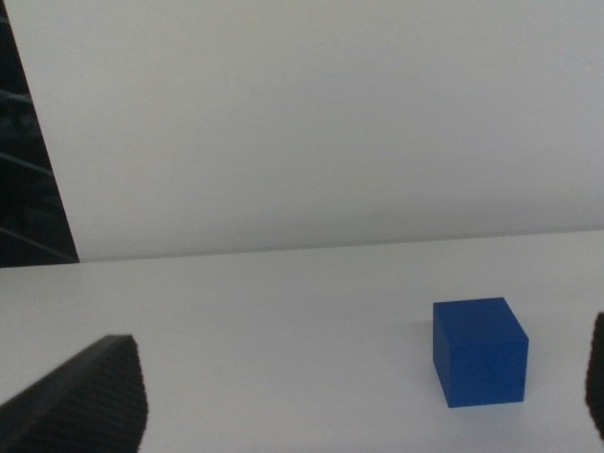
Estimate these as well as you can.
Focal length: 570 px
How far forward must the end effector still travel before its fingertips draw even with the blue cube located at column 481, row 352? Roughly 0.200 meters.
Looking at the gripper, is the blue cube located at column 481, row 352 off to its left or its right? Going by the photo, right.
